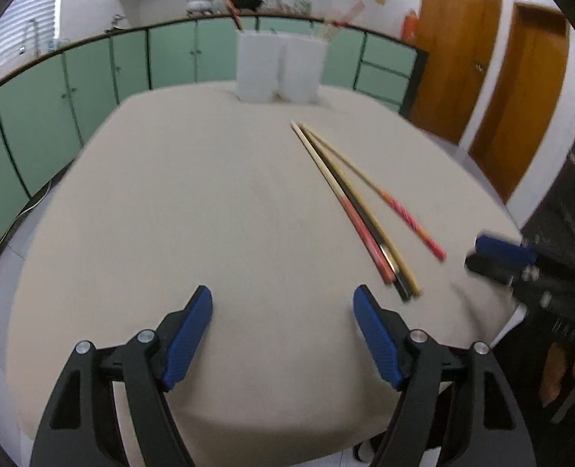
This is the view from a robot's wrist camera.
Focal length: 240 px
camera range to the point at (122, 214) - 156 mm.
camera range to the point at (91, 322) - 98 mm.
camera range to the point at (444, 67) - 1466 mm.
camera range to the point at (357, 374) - 105 mm.
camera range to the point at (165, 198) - 174 mm.
